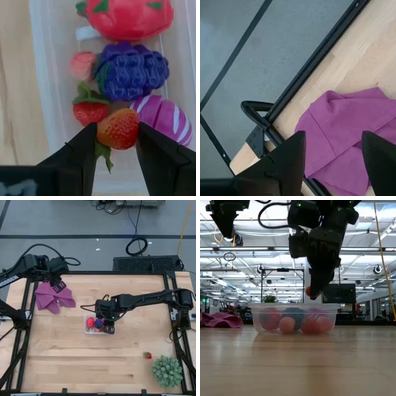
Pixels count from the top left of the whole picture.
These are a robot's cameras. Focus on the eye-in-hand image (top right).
right of the claw: the purple cloth at (x=357, y=135)?
A) No
B) Yes
B
Is the gripper going to be short of the purple cloth at (x=357, y=135) even after moving 30 centimetres in the direction it points?
A) Yes
B) No
B
